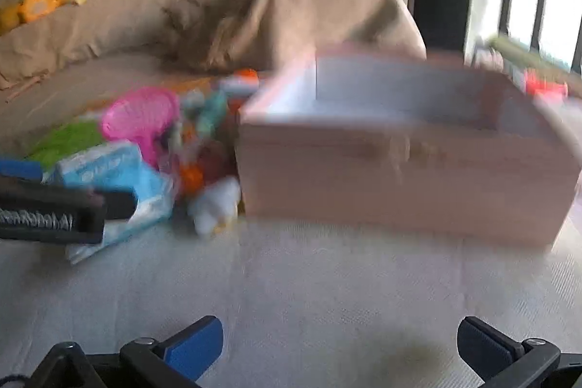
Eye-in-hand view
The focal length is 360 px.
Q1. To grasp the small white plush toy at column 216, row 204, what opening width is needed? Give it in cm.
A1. about 3.5 cm

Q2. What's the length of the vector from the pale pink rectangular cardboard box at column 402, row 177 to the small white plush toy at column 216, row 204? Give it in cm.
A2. about 11.3 cm

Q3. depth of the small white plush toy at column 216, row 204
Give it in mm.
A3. about 214 mm

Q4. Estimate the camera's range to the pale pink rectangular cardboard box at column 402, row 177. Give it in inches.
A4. about 7.9 in

